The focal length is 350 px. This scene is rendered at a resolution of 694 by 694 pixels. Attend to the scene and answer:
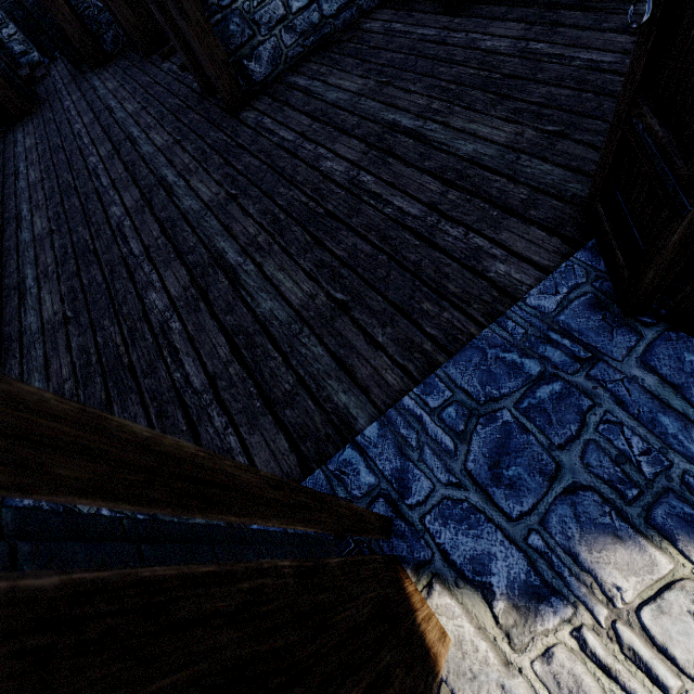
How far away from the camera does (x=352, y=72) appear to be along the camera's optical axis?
158 inches

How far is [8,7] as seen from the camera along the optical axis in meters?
10.4

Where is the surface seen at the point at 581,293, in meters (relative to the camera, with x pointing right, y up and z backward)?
(1.26, 0.29, -1.86)

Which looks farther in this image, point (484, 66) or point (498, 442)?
point (484, 66)

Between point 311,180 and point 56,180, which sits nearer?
point 311,180

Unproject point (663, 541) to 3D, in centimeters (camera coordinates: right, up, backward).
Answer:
(118, -73, -130)

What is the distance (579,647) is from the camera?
4.05ft

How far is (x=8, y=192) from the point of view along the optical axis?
19.1 ft

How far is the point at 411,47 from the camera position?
12.6ft

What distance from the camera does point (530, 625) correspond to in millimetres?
1302

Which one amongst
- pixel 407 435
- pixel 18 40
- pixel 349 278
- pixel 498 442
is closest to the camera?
pixel 498 442

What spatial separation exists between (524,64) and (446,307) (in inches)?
103

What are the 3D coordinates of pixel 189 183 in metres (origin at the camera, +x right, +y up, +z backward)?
(-1.80, 1.86, -3.96)

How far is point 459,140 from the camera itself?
2814 millimetres

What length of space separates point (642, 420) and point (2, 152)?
11.2m

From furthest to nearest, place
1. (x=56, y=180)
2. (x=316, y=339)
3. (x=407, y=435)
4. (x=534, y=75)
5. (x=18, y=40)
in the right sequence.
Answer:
(x=18, y=40) → (x=56, y=180) → (x=534, y=75) → (x=316, y=339) → (x=407, y=435)

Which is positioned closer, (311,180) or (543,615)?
(543,615)

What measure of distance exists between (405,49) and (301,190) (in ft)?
7.43

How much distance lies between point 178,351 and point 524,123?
3.19 m

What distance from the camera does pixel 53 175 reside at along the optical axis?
553 cm

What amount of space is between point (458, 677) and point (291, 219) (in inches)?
119

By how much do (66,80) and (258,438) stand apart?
38.7 feet

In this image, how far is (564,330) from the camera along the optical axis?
180 centimetres
